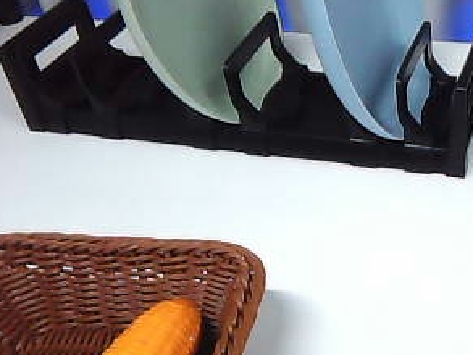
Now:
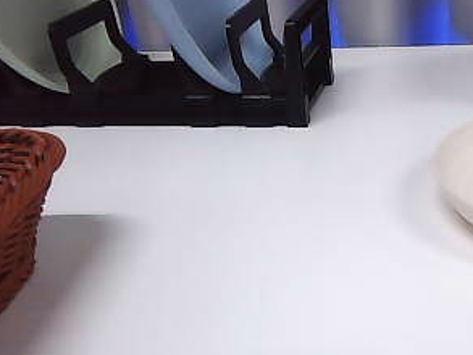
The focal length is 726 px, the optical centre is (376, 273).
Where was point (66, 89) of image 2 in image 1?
[237, 121]
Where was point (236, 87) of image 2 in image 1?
[399, 136]
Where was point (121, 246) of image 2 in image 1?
[302, 332]
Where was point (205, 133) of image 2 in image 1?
[365, 175]
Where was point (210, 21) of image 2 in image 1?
[375, 54]
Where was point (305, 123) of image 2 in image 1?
[464, 172]
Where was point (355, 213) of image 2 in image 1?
out of view
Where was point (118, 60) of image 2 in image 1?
[278, 75]
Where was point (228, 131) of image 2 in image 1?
[387, 174]
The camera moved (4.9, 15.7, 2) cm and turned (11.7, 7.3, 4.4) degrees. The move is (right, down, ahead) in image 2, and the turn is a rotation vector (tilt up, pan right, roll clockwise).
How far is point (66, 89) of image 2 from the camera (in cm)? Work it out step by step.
In image 1: (237, 121)
Lens distortion: small
Corrected for the turn = (237, 121) rotated by (-11.7, -7.3, -4.4) degrees = (136, 284)
Disparity in y = 284 - 89 = 195 px
Pixels from centre = 284 - 273 = 11 px
Depth = (focal length * move down - pixels from centre * move ahead) / disparity = (726 * 15.7 - 11 * 2) / 195 = (11398.2 - 22) / 195 = 11376.2 / 195 = 58.3 cm
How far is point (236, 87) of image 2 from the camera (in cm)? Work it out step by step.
In image 1: (399, 136)
Lens distortion: small
Corrected for the turn = (399, 136) rotated by (-11.7, -7.3, -4.4) degrees = (302, 288)
Disparity in y = 288 - 87 = 201 px
Pixels from centre = 288 - 273 = 15 px
Depth = (focal length * move down - pixels from centre * move ahead) / disparity = (726 * 15.7 - 15 * 2) / 201 = (11398.2 - 30) / 201 = 11368.2 / 201 = 56.6 cm
